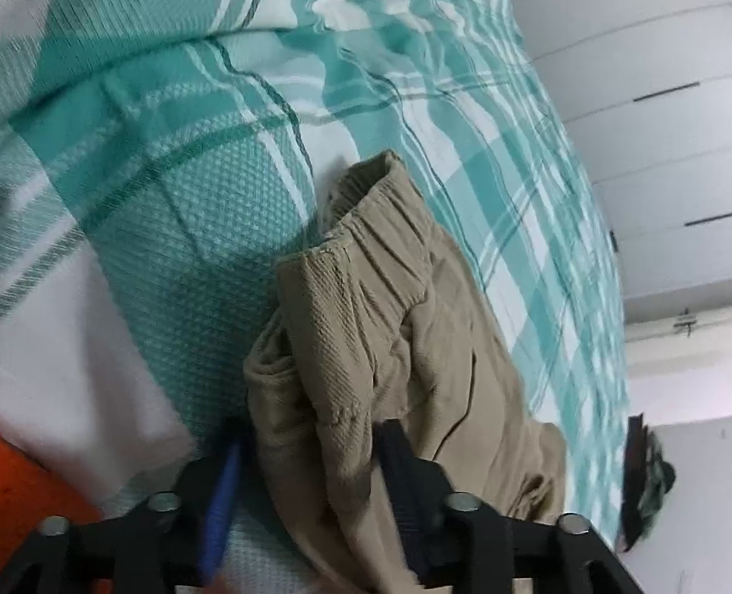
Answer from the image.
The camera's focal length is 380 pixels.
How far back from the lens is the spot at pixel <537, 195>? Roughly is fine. 21 in
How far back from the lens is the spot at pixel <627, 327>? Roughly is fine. 90 in
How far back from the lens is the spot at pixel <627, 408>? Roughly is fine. 45 in
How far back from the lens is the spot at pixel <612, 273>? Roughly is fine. 54 in
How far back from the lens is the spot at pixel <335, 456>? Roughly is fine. 4 in
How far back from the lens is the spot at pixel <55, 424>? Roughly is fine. 3 in
